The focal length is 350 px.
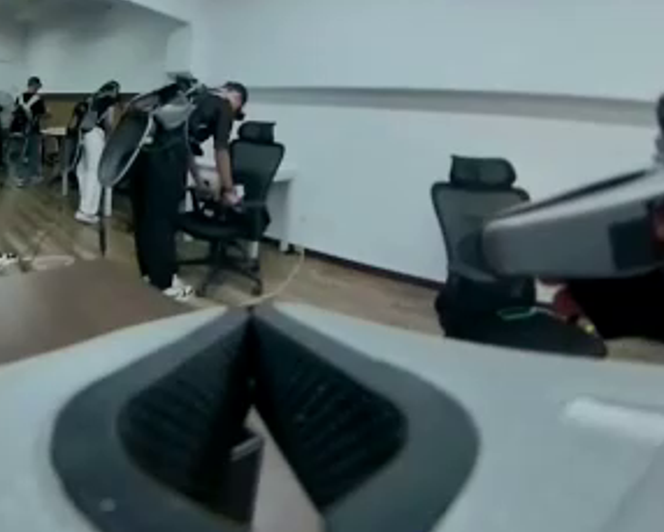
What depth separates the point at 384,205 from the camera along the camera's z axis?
2.79 m

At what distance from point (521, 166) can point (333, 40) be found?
1.70 m

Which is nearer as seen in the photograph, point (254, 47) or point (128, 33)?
point (254, 47)

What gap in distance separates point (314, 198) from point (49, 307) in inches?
101.69

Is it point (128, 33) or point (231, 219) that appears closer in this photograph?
point (231, 219)

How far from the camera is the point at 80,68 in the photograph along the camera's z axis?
3593 mm

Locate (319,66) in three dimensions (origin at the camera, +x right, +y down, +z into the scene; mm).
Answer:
(-43, -1576, 2524)

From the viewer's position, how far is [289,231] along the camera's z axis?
315.8 cm

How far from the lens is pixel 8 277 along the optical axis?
530mm

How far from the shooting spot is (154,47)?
120.24 inches

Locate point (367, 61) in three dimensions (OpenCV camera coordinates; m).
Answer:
(0.341, -1.507, 2.395)

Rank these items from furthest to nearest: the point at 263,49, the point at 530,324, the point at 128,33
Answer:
1. the point at 128,33
2. the point at 263,49
3. the point at 530,324

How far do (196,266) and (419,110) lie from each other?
2.02 meters

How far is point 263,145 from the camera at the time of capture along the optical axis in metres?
2.35

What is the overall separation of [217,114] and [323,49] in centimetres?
127.2

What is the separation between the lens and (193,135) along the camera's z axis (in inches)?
67.96

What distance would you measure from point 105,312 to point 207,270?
200.5cm

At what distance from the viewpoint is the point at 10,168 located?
3413 millimetres

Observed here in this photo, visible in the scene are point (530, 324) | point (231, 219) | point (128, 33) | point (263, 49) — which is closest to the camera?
point (530, 324)

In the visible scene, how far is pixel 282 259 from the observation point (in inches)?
119.28

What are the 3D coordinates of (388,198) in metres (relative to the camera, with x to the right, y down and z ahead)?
(0.448, -0.503, 2.762)

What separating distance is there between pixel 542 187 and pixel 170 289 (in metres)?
2.54

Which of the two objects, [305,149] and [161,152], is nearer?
[161,152]
